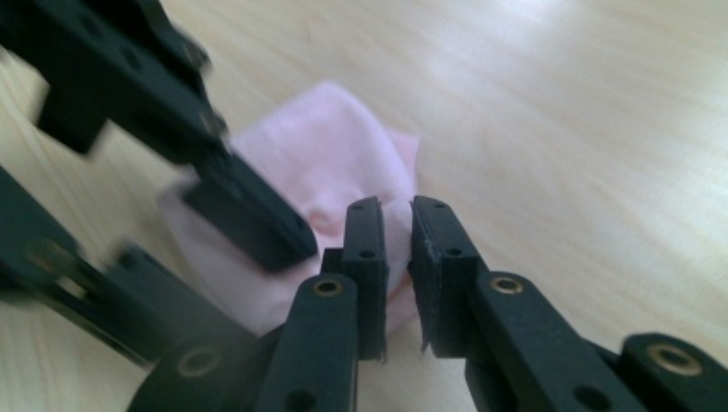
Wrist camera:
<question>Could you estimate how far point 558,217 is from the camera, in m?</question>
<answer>0.153m.</answer>
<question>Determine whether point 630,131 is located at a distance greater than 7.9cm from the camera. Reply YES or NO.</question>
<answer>YES.</answer>
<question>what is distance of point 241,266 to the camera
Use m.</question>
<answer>0.114m.</answer>
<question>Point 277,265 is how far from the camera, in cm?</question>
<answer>11.3cm.</answer>
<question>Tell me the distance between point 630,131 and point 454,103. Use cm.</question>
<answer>8.6cm.</answer>
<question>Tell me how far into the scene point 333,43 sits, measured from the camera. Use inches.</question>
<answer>9.1in.</answer>
